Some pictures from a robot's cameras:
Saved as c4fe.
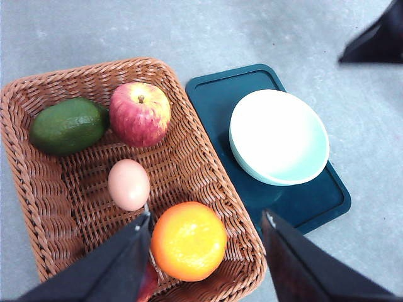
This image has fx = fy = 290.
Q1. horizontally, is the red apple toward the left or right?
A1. Left

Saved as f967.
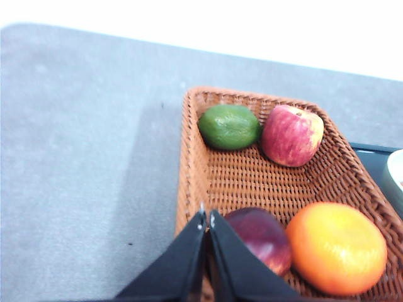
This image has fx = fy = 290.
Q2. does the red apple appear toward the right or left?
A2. Right

